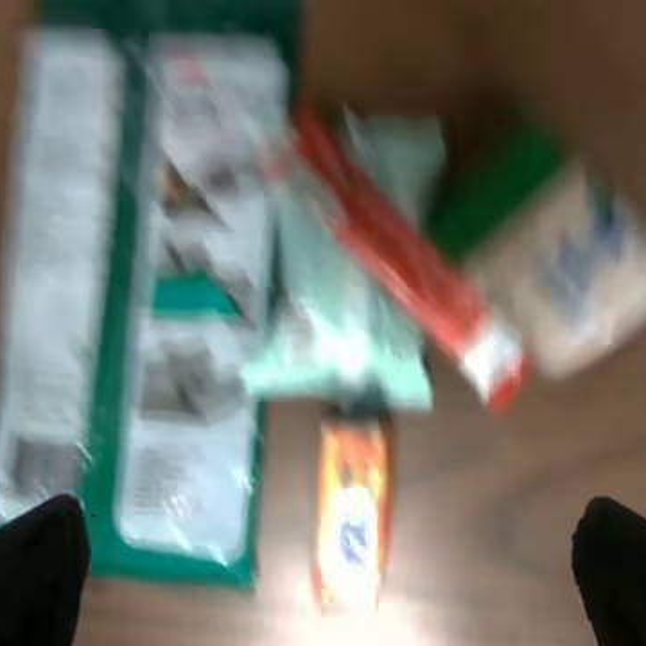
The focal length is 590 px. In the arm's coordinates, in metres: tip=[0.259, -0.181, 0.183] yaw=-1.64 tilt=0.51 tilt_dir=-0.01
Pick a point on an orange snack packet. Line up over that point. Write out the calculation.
Orange snack packet: pixel (354, 431)
Where the gripper would land: (335, 424)
Gap right in the image: about 0.007 m
Gap up in the image: about -0.003 m
Image right, in the arm's axes = (cos(yaw), sin(yaw)) = (cos(-1.64), sin(-1.64)) = (-0.069, -0.998)
Image up, in the arm's axes = (-sin(yaw), cos(yaw)) = (0.998, -0.069)
Move = gap right * image right + gap up * image up = 0.007 * (-0.069, -0.998) + (-0.003) * (0.998, -0.069) = (-0.003, -0.007) m
Goal = tip + move = (0.259, -0.181) + (-0.003, -0.007) = (0.256, -0.188) m
Distance to move = sqrt((-0.003)^2 + (-0.007)^2) = 0.008 m
Already lined up (within 0.02 m)? 0.008 < 0.02, so yes
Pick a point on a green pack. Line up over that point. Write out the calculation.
Green pack: pixel (128, 424)
Where the gripper would land: (335, 424)
Gap right in the image: about -0.100 m
Gap up in the image: about -0.006 m
Image right, in the arm's axes = (cos(yaw), sin(yaw)) = (cos(-1.64), sin(-1.64)) = (-0.069, -0.998)
Image up, in the arm's axes = (-sin(yaw), cos(yaw)) = (0.998, -0.069)
Move = gap right * image right + gap up * image up = -0.100 * (-0.069, -0.998) + (-0.006) * (0.998, -0.069) = (0.001, 0.100) m
Goal = tip + move = (0.259, -0.181) + (0.001, 0.100) = (0.260, -0.081) m
Distance to move = sqrt(0.001^2 + 0.100^2) = 0.100 m
Already lined up (within 0.02 m)? 0.100 >= 0.02, so no
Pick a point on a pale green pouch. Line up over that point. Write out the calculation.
Pale green pouch: pixel (343, 343)
Where the gripper would land: (335, 424)
Gap right in the image: about 0.003 m
Gap up in the image: about 0.033 m
Image right, in the arm's axes = (cos(yaw), sin(yaw)) = (cos(-1.64), sin(-1.64)) = (-0.069, -0.998)
Image up, in the arm's axes = (-sin(yaw), cos(yaw)) = (0.998, -0.069)
Move = gap right * image right + gap up * image up = 0.003 * (-0.069, -0.998) + 0.033 * (0.998, -0.069) = (0.033, -0.005) m
Goal = tip + move = (0.259, -0.181) + (0.033, -0.005) = (0.292, -0.186) m
Distance to move = sqrt(0.033^2 + (-0.005)^2) = 0.033 m
Already lined up (within 0.02 m)? 0.033 >= 0.02, so no
